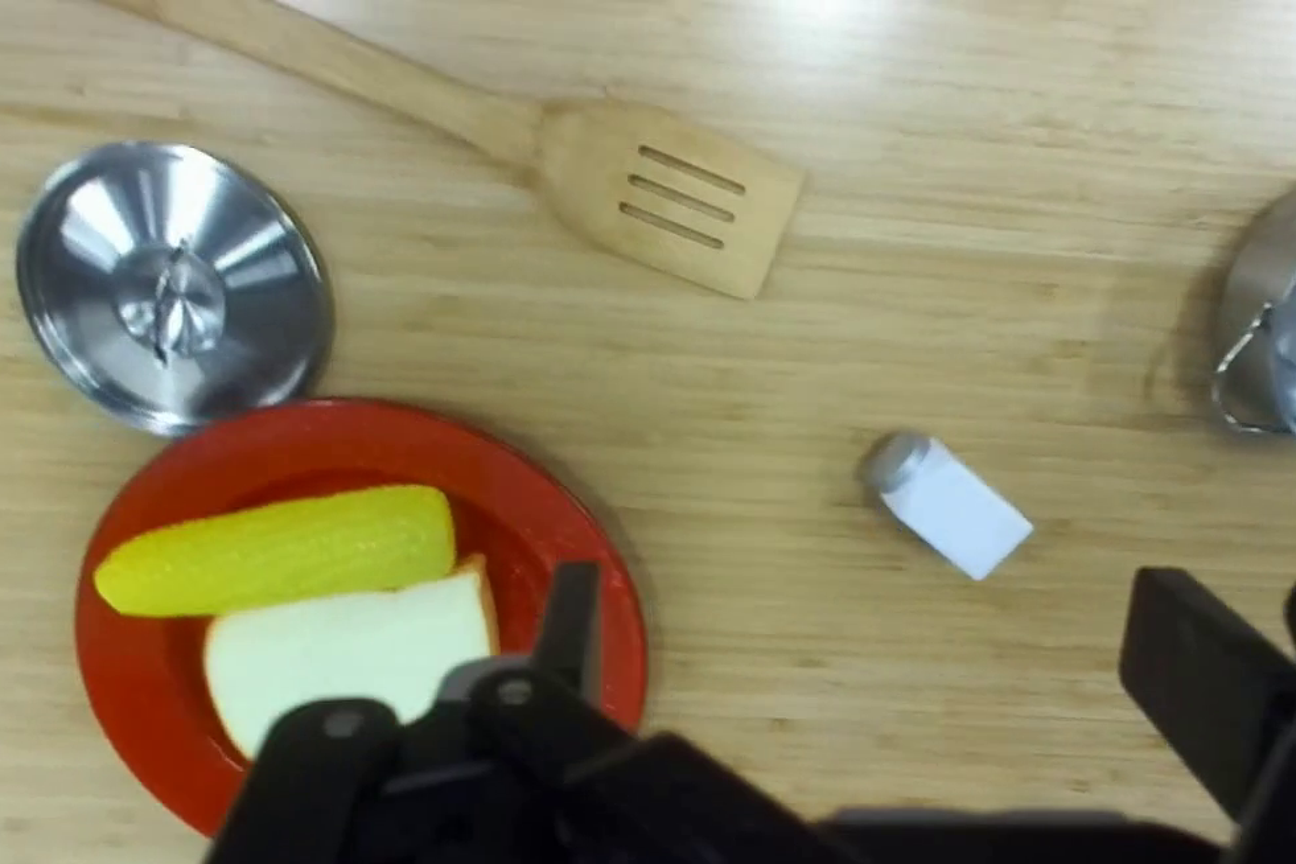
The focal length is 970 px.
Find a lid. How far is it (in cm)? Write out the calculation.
Position in the image: (177, 305)
Opposite edges: (125, 143), (215, 419)
Apparent span = √((215 - 125)² + (419 - 143)²) = 290 px
True span ≈ 11.6 cm
Distance from the camera = focal length × true span / apparent span = 970 × 11.6 / 290 = 38.8 cm
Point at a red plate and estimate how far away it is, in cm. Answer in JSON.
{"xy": [317, 447], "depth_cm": 42.9}
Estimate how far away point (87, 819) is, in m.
0.519
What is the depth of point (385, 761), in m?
0.104
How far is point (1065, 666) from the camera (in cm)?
51.6
